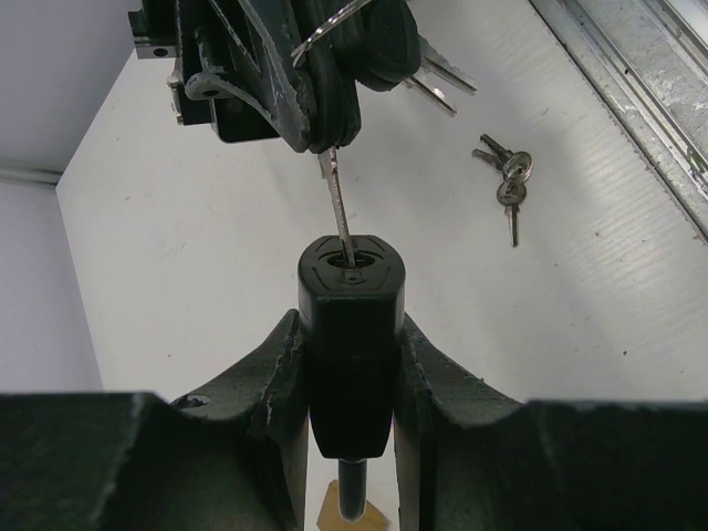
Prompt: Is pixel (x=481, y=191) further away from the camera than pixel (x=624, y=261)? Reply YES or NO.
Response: YES

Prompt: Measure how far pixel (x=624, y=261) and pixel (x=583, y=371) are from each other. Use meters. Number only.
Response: 0.069

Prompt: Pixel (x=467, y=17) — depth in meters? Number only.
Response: 0.302

